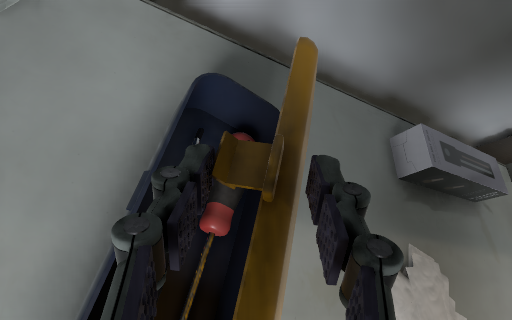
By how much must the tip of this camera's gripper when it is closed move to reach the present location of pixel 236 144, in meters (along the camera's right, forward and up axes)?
(-0.012, 0.016, 0.021)

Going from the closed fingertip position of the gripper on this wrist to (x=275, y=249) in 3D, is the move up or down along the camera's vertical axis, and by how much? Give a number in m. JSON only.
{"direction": "down", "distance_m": 0.026}

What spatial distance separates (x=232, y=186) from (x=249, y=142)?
0.026 metres

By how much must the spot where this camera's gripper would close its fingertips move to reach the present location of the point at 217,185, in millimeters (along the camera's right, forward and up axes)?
(-37, 135, -10)

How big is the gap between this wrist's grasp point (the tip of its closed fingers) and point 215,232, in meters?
0.138

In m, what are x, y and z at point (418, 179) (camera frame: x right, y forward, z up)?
(0.260, 0.484, -0.031)

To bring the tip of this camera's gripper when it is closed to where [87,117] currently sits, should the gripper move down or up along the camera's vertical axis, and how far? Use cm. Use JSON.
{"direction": "up", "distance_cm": 5.0}

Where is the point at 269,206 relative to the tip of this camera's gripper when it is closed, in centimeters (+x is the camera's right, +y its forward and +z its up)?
(0.4, 0.1, -0.9)

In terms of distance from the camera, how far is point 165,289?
24.1cm

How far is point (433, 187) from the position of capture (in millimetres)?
518

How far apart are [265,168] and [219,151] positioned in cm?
2.4

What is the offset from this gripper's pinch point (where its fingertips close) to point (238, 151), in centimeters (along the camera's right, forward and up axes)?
(-1.1, 1.4, 1.7)

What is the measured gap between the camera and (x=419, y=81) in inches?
25.95

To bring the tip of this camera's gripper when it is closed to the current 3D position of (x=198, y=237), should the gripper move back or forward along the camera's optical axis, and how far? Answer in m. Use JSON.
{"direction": "forward", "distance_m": 0.132}

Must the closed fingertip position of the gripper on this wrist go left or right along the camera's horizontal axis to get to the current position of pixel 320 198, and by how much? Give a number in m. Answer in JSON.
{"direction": "right", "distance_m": 0.025}

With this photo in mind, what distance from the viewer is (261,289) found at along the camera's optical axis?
122mm

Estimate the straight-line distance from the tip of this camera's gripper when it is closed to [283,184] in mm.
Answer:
15

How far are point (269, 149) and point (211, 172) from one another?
0.105ft

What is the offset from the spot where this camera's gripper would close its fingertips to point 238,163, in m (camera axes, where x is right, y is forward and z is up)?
(-0.011, 0.010, 0.011)

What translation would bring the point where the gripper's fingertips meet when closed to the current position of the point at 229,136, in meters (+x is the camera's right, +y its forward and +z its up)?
(-0.015, 0.014, 0.025)
